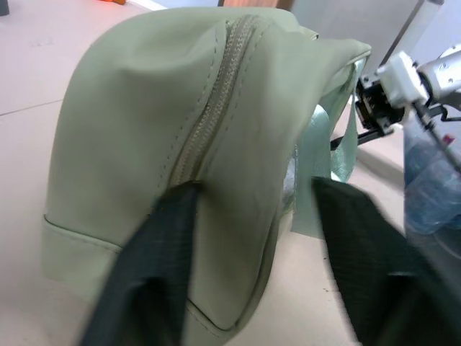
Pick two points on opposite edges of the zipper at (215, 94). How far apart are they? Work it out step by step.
Actual size ≈ 6.1 cm
Edge pixels: (184, 181), (245, 15)
Apparent size = √((245 - 184)² + (181 - 15)²) = 177 px
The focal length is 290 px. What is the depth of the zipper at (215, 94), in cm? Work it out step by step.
Distance = focal length × actual size / apparent size = 290 × 6.1 / 177 = 10.0 cm
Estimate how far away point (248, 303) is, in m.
0.100
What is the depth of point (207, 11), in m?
0.107
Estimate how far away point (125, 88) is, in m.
0.097
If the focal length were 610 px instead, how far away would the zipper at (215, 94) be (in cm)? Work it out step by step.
Distance = focal length × actual size / apparent size = 610 × 6.1 / 177 = 21.0 cm
